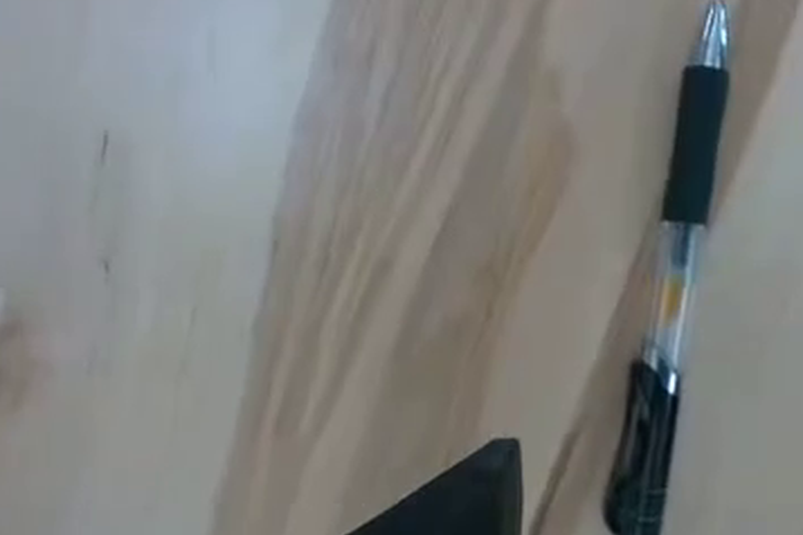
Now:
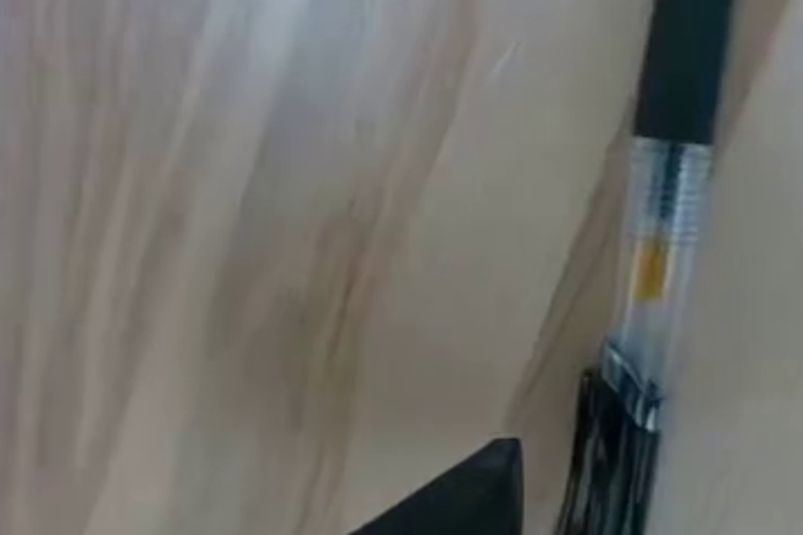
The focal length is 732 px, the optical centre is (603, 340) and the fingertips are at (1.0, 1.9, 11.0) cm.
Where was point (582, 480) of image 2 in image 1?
[631, 431]
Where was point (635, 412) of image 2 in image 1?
[666, 383]
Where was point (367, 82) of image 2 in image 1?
[508, 188]
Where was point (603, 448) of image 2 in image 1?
[647, 409]
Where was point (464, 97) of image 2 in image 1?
[564, 196]
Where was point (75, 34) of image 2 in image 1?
[339, 160]
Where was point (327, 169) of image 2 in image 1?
[479, 240]
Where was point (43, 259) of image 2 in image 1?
[300, 295]
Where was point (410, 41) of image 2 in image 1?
[533, 164]
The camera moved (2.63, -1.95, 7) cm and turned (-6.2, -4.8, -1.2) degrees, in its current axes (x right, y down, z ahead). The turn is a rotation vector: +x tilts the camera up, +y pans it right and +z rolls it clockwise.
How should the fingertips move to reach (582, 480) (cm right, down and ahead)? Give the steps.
In image 1: (631, 431)
Lens distortion: small
With the camera's turn undone = (631, 431) rotated by (6.2, 4.8, 1.2) degrees = (691, 353)
Parallax in y = 353 - 480 = -127 px
Pixels from centre = 353 - 340 = 13 px
Depth = (focal length * move down - pixels from centre * move ahead) / parallax = (732 * (-1.95) - 13 * 7) / (-127) = (-1427.4 - 91) / (-127) = -1518.4 / (-127) = 12.0 cm
Right of the camera = (x - centre x) * depth / focal length = (582 - 603) * 12.0 / 732 = -0.3 cm
Down from the camera = (y - centre y) * depth / focal length = (480 - 340) * 12.0 / 732 = 2.3 cm
From the fingertips = (right, down, depth) - fingertips = (-0.3, 2.3, 12.0) - (1.0, 1.9, 11.0) = (-1.3, 0.4, 1.0) cm
Would closing now pinch that exact spot? maybe
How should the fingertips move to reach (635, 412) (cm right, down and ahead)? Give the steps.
In image 1: (666, 383)
Lens distortion: small
With the camera's turn undone = (666, 383) rotated by (6.2, 4.8, 1.2) degrees = (728, 306)
Parallax in y = 306 - 412 = -106 px
Pixels from centre = 306 - 340 = -34 px
Depth = (focal length * move down - pixels from centre * move ahead) / parallax = (732 * (-1.95) - (-34) * 7) / (-106) = (-1427.4 - (-238)) / (-106) = -1189.4 / (-106) = 11.2 cm
Right of the camera = (x - centre x) * depth / focal length = (635 - 603) * 11.2 / 732 = 0.5 cm
Down from the camera = (y - centre y) * depth / focal length = (412 - 340) * 11.2 / 732 = 1.1 cm
From the fingertips = (right, down, depth) - fingertips = (0.5, 1.1, 11.2) - (1.0, 1.9, 11.0) = (-0.5, -0.8, 0.2) cm
Would closing now pinch that exact spot? maybe
